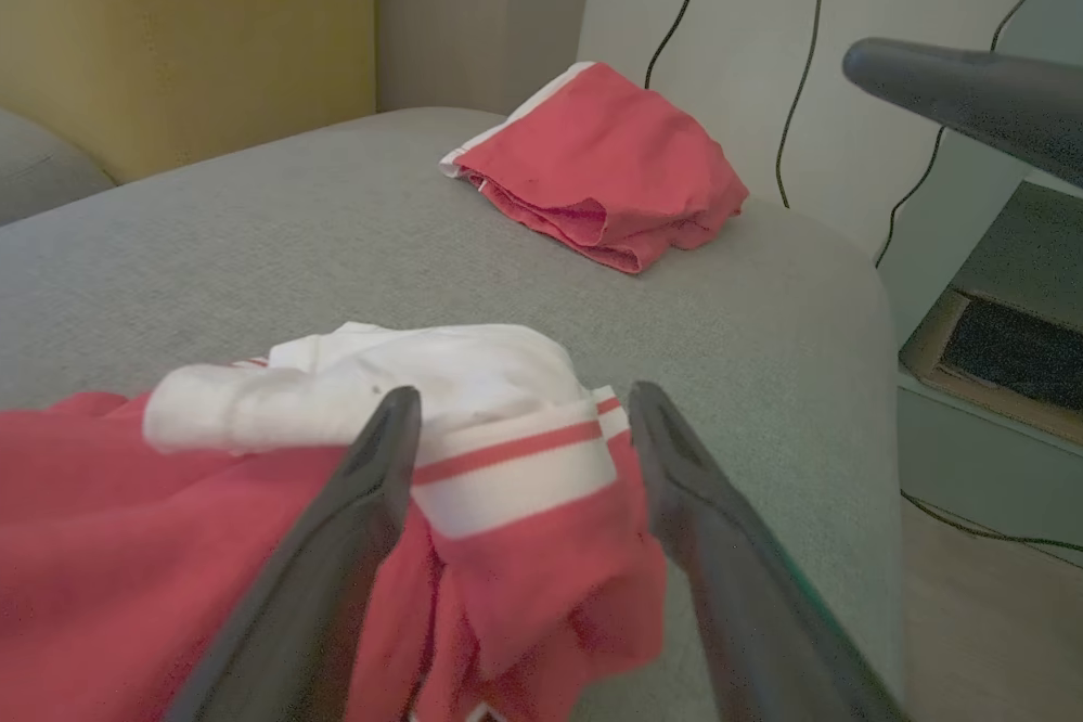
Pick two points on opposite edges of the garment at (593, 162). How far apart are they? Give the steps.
Physical size ≈ 17.0 cm
Edge pixels: (517, 110), (708, 240)
Size in the image = sqrt((708 - 517)^2 + (240 - 110)^2) = 231 px
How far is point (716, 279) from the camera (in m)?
0.350
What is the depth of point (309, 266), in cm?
27.7
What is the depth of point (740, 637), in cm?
6.2
